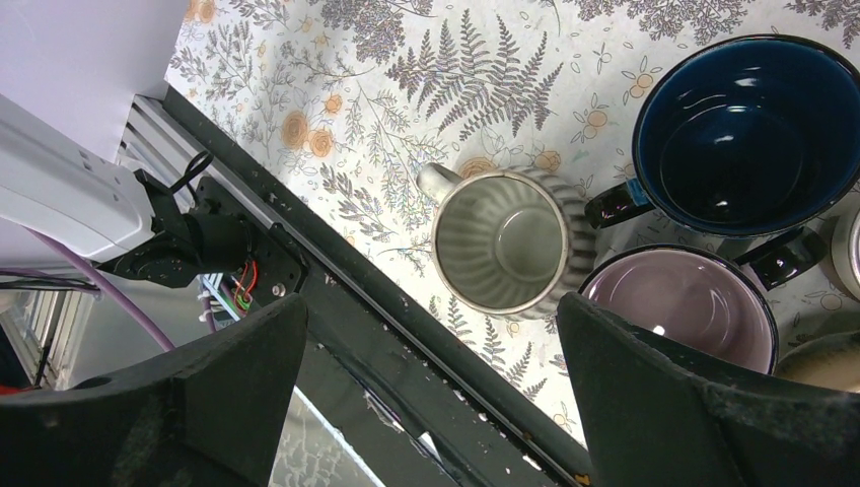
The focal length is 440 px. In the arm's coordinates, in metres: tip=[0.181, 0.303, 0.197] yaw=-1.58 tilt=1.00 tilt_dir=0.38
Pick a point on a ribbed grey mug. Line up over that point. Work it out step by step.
Ribbed grey mug: at (514, 254)
Where the gripper would land: (570, 276)
Offset right in the image ≈ -0.040 m
Offset up in the image ≈ 0.017 m
Image right, in the arm's axes = (cos(yaw), sin(yaw)) = (cos(-1.58), sin(-1.58)) = (-0.009, -1.000)
Image up, in the arm's axes = (-sin(yaw), cos(yaw)) = (1.000, -0.009)
Move = offset right · image right + offset up · image up = -0.040 · (-0.009, -1.000) + 0.017 · (1.000, -0.009) = (0.017, 0.040) m
New position = tip + move = (0.181, 0.303) + (0.017, 0.040) = (0.198, 0.343) m
Length of the move = √(0.017² + 0.040²) = 0.043 m
Lined up to begin with (within 0.02 m)? 0.043 ≥ 0.02, so no
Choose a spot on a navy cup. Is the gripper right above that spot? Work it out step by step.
Navy cup: at (747, 129)
Where the gripper would land: (570, 276)
Offset right in the image ≈ 0.105 m
Offset up in the image ≈ 0.088 m
Image right, in the arm's axes = (cos(yaw), sin(yaw)) = (cos(-1.58), sin(-1.58)) = (-0.009, -1.000)
Image up, in the arm's axes = (-sin(yaw), cos(yaw)) = (1.000, -0.009)
Move = offset right · image right + offset up · image up = 0.105 · (-0.009, -1.000) + 0.088 · (1.000, -0.009) = (0.087, -0.106) m
New position = tip + move = (0.181, 0.303) + (0.087, -0.106) = (0.268, 0.197) m
Length of the move = √(0.087² + (-0.106)²) = 0.137 m
Lined up (within 0.02 m)? 0.137 ≥ 0.02, so no
